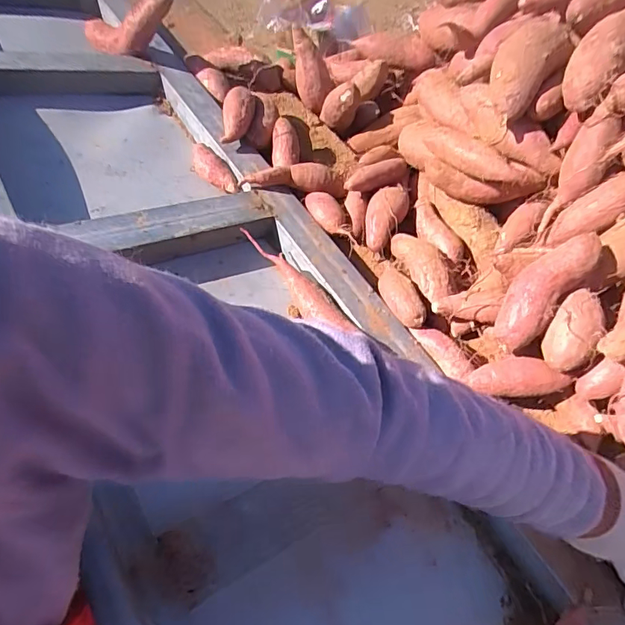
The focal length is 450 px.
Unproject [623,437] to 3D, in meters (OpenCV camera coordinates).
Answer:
(0.288, 0.119, 0.450)

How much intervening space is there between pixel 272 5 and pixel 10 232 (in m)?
2.438

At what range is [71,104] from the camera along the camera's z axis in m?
0.651

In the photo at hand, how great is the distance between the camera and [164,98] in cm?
73.4

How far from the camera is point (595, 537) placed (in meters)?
0.321

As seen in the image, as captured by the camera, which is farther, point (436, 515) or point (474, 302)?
point (474, 302)

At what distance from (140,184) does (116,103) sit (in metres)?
0.182

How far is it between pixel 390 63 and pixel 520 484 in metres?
0.697

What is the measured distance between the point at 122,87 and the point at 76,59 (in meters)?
0.073

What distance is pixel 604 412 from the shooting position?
477 millimetres

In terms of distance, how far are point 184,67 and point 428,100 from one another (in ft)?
1.351

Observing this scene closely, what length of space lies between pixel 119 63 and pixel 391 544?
2.557 feet

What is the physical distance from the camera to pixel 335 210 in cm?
62.0

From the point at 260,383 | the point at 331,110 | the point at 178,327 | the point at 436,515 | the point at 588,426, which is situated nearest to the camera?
the point at 178,327

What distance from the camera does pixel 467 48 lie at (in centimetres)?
65.7

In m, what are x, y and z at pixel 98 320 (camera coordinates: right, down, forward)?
(-0.079, 0.003, 0.160)

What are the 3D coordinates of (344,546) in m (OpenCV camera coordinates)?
(0.026, 0.203, 0.386)

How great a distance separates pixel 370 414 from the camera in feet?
0.787

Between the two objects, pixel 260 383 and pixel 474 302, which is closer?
pixel 260 383

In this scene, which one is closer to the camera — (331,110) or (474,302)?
(474,302)

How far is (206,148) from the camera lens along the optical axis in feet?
2.170

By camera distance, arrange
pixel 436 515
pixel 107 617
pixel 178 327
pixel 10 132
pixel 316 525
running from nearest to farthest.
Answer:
pixel 178 327 → pixel 107 617 → pixel 316 525 → pixel 436 515 → pixel 10 132

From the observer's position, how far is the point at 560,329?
47.3 cm
